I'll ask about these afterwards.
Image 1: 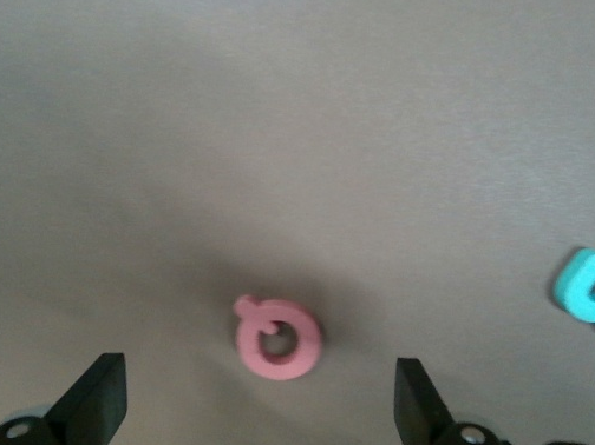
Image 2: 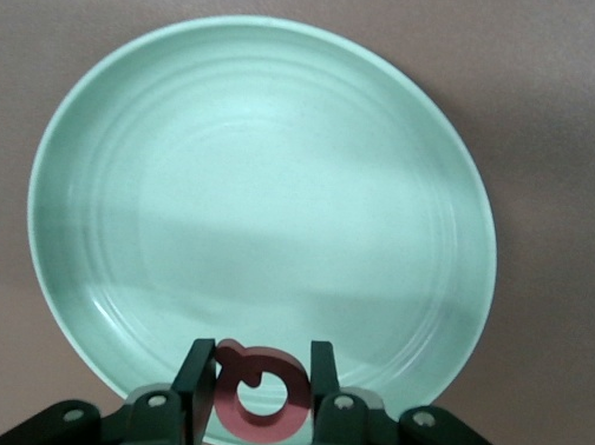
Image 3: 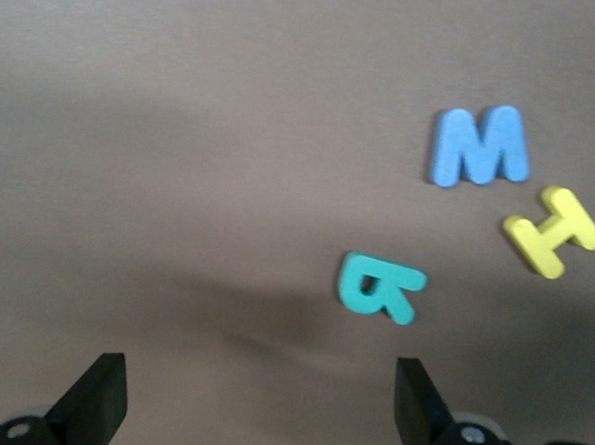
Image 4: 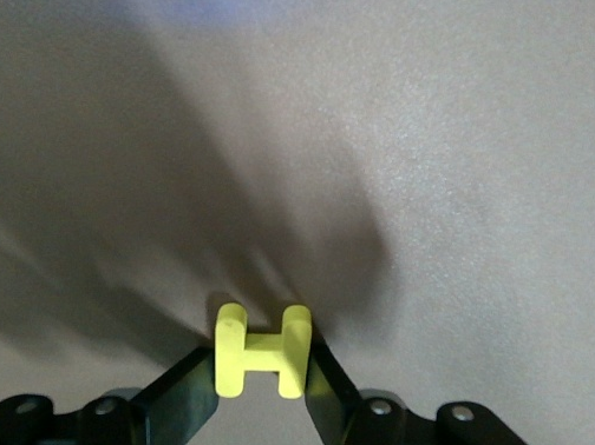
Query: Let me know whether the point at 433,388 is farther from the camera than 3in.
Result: Yes.
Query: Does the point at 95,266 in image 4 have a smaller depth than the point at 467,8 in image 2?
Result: Yes.
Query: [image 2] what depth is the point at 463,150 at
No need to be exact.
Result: 6in.
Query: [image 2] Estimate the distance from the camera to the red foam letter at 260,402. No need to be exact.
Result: 9in.
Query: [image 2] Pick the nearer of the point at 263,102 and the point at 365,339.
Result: The point at 263,102.
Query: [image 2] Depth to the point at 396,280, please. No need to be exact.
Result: 8in.
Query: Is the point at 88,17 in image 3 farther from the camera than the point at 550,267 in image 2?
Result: No.
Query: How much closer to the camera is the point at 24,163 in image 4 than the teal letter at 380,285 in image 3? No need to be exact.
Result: 3in.
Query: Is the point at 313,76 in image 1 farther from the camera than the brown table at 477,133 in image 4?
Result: Yes.
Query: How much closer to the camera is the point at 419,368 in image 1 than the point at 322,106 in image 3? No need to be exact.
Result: 2in.
